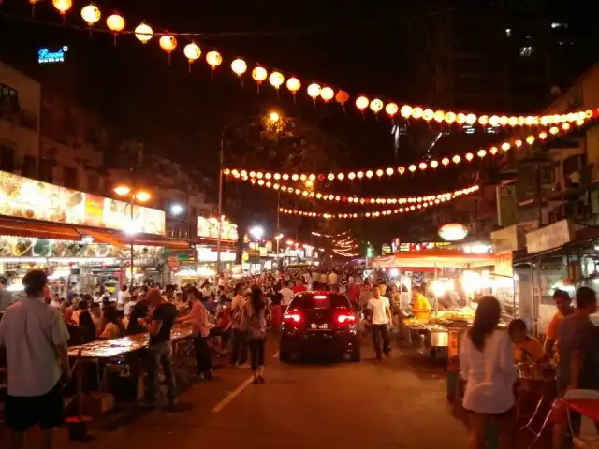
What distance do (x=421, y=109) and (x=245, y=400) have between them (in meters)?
8.08

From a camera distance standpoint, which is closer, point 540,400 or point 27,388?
point 27,388

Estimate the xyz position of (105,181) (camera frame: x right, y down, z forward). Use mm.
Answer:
(-9813, -2199, 29641)

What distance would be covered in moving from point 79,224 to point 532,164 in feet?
58.5

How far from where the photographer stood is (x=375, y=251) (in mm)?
52125

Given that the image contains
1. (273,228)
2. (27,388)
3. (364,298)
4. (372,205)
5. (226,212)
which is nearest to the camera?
(27,388)

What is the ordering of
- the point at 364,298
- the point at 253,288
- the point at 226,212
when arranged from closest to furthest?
the point at 253,288 → the point at 364,298 → the point at 226,212

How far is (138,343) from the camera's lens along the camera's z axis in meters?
10.7

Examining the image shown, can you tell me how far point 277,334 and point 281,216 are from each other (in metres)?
35.7

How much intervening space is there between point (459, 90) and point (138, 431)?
74.8 m

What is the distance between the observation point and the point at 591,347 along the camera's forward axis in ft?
20.7

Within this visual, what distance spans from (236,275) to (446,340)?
23.8m

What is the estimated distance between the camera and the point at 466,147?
59188 mm

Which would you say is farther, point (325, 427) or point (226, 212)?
point (226, 212)

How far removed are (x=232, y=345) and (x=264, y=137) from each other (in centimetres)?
1375

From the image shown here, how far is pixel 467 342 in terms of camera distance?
17.5ft

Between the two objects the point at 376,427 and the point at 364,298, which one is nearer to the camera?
the point at 376,427

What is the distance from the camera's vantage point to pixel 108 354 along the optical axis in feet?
30.6

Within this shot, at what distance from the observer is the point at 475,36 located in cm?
7656

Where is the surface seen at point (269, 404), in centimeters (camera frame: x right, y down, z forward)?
(-51, 300, 977)

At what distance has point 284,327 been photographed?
1487cm

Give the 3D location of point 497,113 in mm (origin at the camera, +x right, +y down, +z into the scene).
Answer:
(4853, -2719, 14383)

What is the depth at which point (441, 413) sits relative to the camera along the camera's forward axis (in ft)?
30.1
